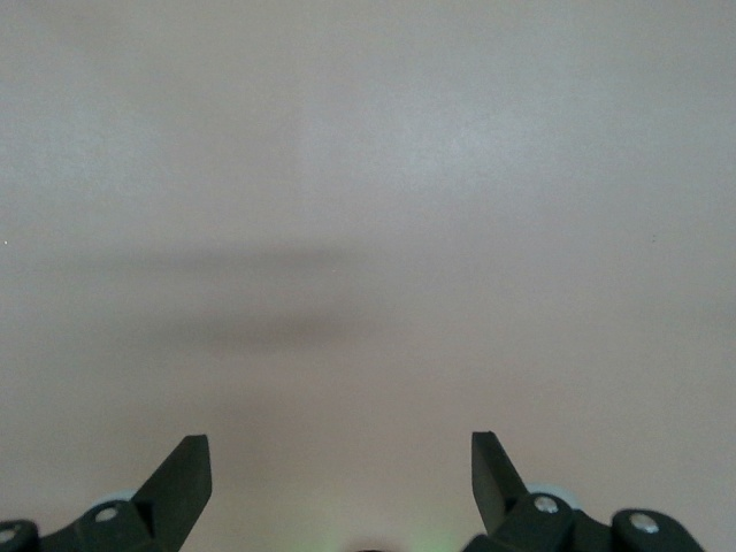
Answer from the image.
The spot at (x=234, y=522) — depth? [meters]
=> approx. 0.687 m
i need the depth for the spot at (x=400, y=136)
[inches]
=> approx. 22.2 in
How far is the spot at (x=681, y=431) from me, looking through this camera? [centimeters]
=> approx. 64.1 cm
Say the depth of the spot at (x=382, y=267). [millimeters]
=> approx. 600 mm
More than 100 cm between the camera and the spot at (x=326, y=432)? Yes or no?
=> no
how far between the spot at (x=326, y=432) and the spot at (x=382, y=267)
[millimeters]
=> approx. 260 mm
